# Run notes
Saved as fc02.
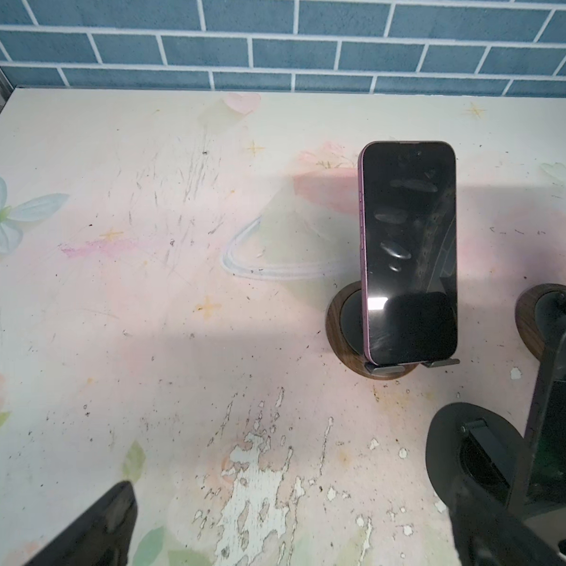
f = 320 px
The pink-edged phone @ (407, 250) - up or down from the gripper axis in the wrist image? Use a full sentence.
Aiming the end effector at the pink-edged phone @ (407, 250) requires, in the camera image, a move up.
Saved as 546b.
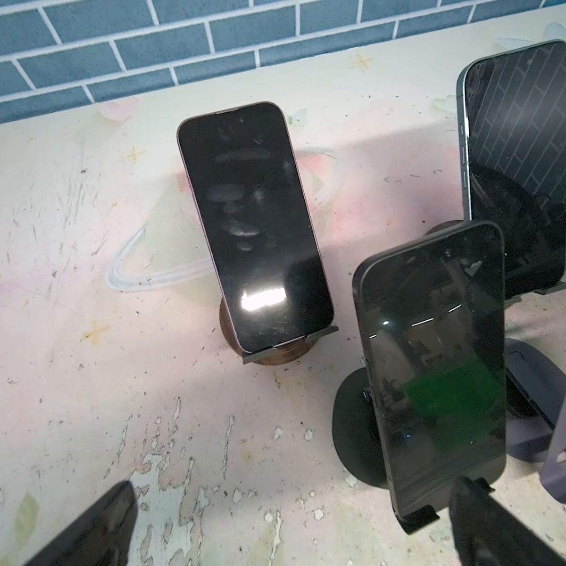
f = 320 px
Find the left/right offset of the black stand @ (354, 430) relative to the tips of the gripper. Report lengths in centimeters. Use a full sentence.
Relative to the jaws, the side-to-side position of the black stand @ (354, 430) is 5.1cm right.
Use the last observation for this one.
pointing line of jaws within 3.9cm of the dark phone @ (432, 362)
no
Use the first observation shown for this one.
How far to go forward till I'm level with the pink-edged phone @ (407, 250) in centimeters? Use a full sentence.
Looking down the gripper's axis, the fingertips are behind the pink-edged phone @ (407, 250) by 15.8cm.
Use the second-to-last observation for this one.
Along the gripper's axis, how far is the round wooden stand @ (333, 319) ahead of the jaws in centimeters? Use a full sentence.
In the gripper's forward direction, the gap from the tips to the round wooden stand @ (333, 319) measures 19.9cm.
